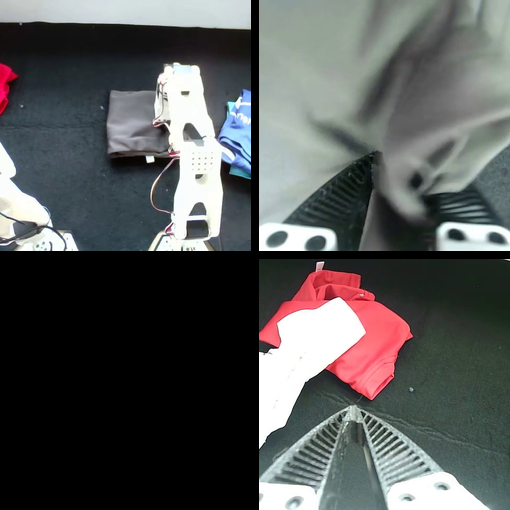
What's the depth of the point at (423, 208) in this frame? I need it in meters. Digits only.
0.114
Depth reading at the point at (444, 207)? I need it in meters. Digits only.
0.111
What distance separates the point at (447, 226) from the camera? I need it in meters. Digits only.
0.097
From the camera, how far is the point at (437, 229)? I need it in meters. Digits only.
0.097
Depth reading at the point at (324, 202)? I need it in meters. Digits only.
0.115
